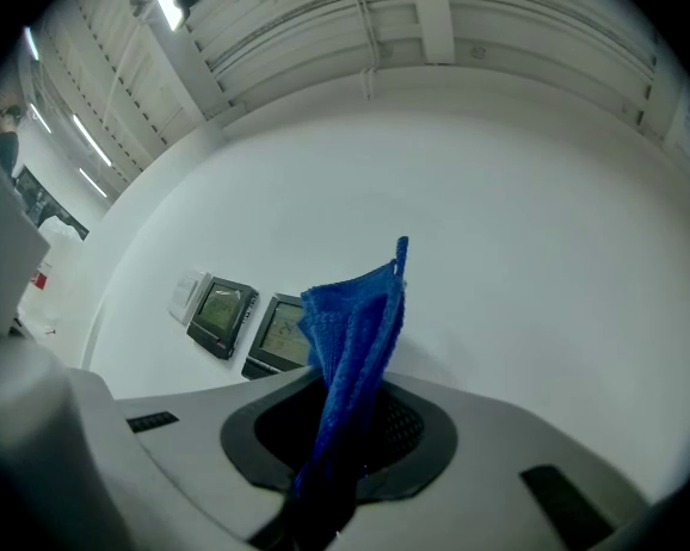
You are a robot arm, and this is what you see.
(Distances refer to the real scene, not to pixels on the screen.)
- The spot at (184,245) is how far from the spot at (425,210)?
- 499 mm.
- The spot at (414,259) is how far from the spot at (302,156)?
- 373 mm.
- The spot at (492,222) is how far from the spot at (459,341)?
- 128 mm.
